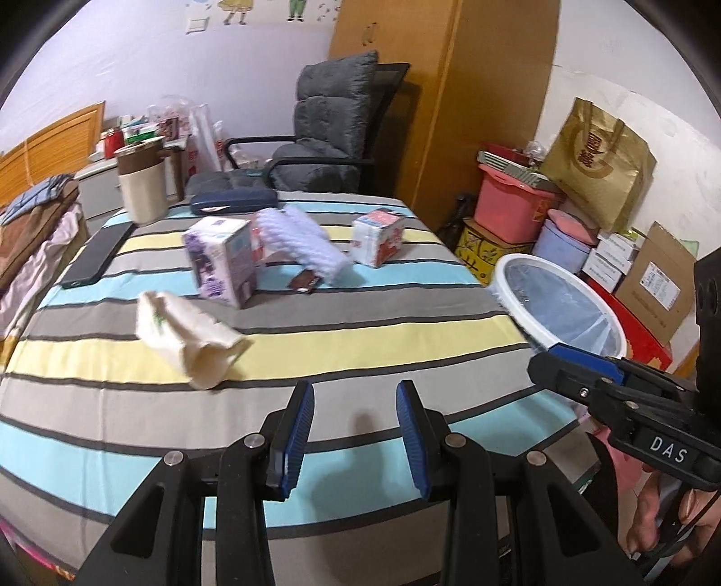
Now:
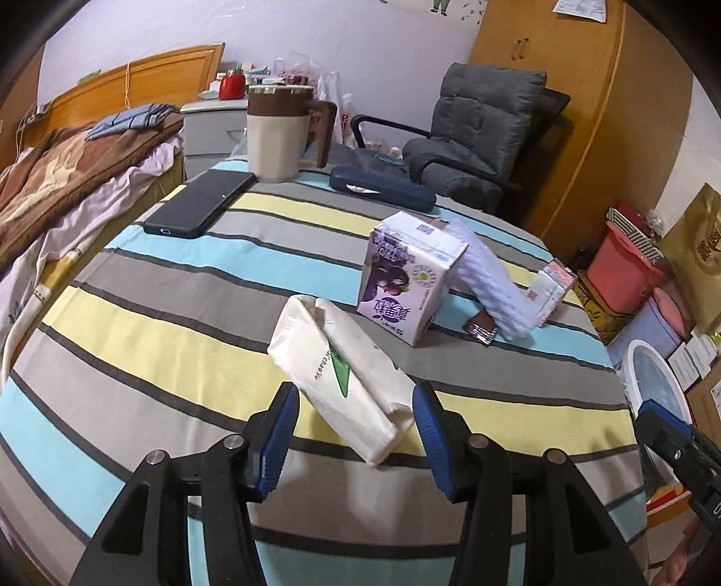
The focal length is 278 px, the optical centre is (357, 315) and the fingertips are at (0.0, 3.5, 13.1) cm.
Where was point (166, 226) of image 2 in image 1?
[76, 279]
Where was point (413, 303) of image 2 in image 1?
[222, 275]
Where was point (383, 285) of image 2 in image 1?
[203, 271]
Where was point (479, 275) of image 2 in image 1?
[287, 242]
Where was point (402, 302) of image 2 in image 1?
[216, 278]
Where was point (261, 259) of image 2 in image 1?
[138, 283]
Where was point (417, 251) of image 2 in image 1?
[207, 238]
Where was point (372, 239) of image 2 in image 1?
[185, 242]
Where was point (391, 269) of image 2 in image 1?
[201, 257]
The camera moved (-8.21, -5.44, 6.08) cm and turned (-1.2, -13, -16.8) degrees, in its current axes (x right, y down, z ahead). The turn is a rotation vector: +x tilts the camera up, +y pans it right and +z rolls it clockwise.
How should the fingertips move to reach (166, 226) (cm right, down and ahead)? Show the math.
Same point in image 1: (76, 279)
Lens distortion: too large to triangulate
Estimated depth ≈ 21.3 cm
Right of the camera ≈ -18.6 cm
Down from the camera ≈ -8.7 cm
Offset = (right, down, depth) - fingertips = (-18.6, -8.7, 21.3) - (0.0, 3.5, 13.1) = (-18.6, -12.2, 8.2) cm
Is that point where the fingertips would close? no
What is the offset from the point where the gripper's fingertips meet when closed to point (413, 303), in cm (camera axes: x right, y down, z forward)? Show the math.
Same point in image 1: (222, 275)
Lens distortion: too large to triangulate
Estimated depth ≈ 16.6 cm
Right of the camera = (x - centre x) * depth / focal length = (413 - 357) * 16.6 / 278 = 3.3 cm
Down from the camera = (y - centre y) * depth / focal length = (303 - 315) * 16.6 / 278 = -0.7 cm
Offset = (right, down, depth) - fingertips = (3.3, -0.7, 16.6) - (0.0, 3.5, 13.1) = (3.3, -4.2, 3.5) cm
Is that point where the fingertips would close? no
